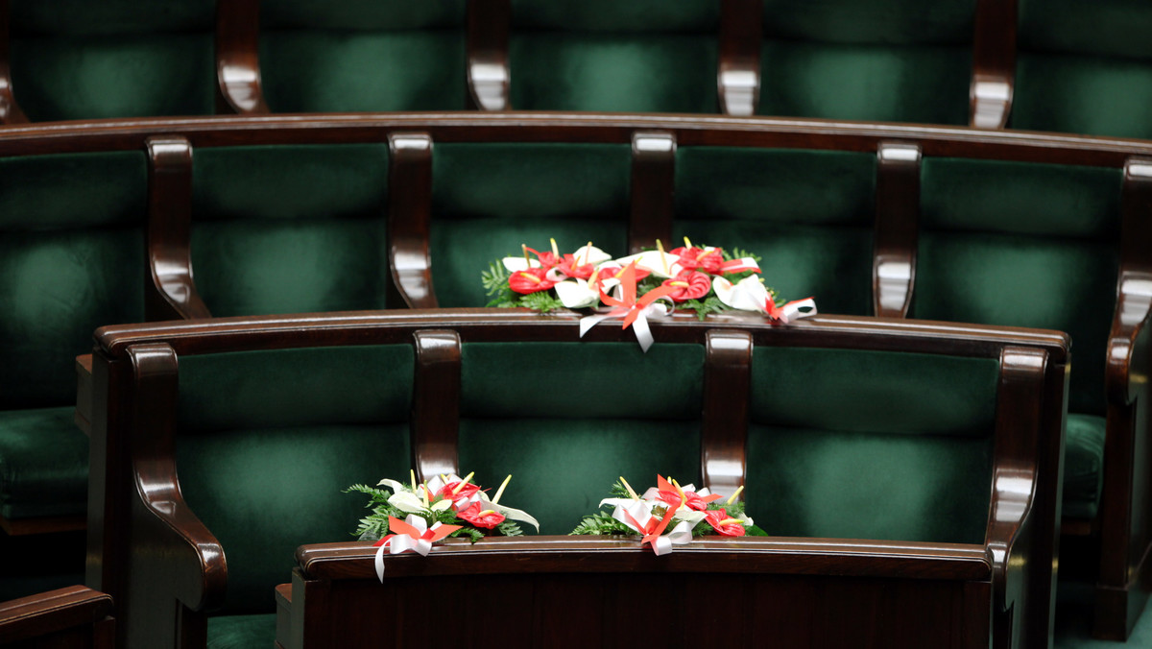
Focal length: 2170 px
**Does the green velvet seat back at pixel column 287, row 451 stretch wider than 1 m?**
nope

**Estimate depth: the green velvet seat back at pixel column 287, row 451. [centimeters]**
roughly 463.4 cm

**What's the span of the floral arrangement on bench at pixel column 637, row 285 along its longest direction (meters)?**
roughly 0.747 m

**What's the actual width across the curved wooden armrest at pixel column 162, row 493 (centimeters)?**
roughly 9.3 cm

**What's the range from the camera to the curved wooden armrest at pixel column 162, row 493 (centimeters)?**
roughly 445.6 cm

